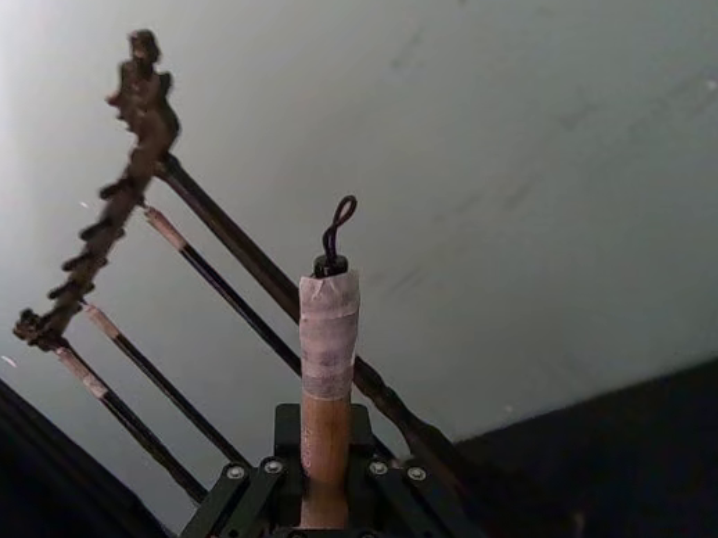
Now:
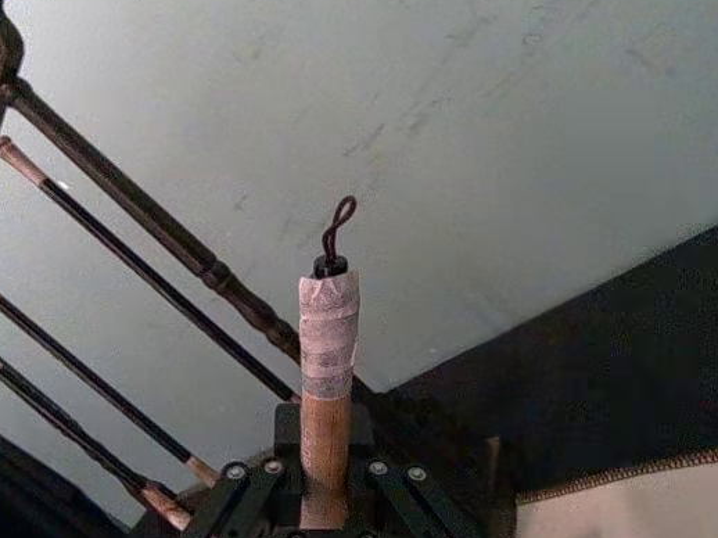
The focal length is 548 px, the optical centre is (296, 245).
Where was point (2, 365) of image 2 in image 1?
[107, 391]
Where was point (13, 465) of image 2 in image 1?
[79, 468]
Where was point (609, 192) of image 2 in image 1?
[709, 276]
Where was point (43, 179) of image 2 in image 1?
[184, 244]
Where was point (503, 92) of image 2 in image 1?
[606, 174]
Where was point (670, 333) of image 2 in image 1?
out of view
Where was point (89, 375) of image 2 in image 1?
[192, 411]
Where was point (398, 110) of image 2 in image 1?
[497, 182]
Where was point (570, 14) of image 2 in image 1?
[681, 108]
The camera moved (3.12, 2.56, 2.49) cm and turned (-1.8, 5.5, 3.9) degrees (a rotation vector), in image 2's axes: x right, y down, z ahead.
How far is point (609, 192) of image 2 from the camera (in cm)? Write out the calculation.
In image 1: (709, 276)
Lens distortion: small
With the camera's turn undone = (709, 276) rotated by (1.8, -5.5, -3.9) degrees = (632, 233)
Shift in y = 233 - 192 = 41 px
Pixels from centre = 233 - 245 = -12 px
Depth = (focal length * move down - pixels from centre * move ahead) / shift = (548 * 2.56 - (-12) * 2.49) / 41 = (1402.88 - (-29.88)) / 41 = 1432.76 / 41 = 34.9 cm
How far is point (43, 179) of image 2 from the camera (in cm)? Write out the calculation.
In image 1: (184, 244)
Lens distortion: small
With the camera's turn undone = (184, 244) rotated by (1.8, -5.5, -3.9) degrees = (128, 236)
Shift in x = 128 - 43 = 85 px
Pixels from centre = 128 - 296 = -168 px
Depth = (focal length * move right - pixels from centre * move ahead) / shift = (548 * 3.12 - (-168) * 2.49) / 85 = (1709.76 - (-418.32)) / 85 = 2128.08 / 85 = 25.0 cm
